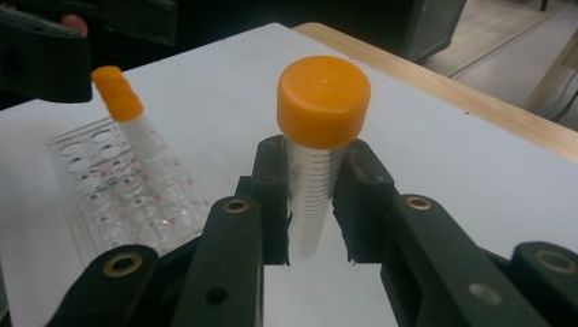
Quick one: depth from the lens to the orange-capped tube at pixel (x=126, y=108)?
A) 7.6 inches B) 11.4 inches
A)

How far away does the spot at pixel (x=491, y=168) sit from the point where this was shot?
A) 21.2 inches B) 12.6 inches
B)

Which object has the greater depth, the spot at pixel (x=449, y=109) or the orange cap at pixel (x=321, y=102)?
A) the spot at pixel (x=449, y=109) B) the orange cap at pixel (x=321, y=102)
A)

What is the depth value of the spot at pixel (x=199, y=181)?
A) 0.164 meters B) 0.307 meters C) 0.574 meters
B)

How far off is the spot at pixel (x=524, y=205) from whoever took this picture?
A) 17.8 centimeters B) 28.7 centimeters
B)

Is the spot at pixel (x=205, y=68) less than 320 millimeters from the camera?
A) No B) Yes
A)

